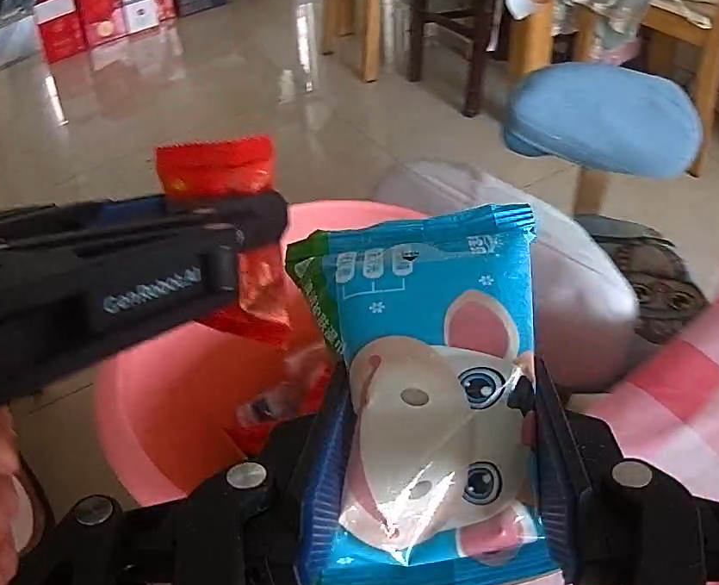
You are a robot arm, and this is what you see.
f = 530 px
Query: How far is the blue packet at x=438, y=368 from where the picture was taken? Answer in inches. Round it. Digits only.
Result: 4
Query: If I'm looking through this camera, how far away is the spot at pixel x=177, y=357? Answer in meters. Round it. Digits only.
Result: 0.30
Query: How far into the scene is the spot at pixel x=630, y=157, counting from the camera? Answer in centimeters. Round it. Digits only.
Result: 57
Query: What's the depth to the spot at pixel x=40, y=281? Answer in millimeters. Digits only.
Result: 81
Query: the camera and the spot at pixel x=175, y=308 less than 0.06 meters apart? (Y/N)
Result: N
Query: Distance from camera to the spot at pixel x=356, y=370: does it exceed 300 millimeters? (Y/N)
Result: N
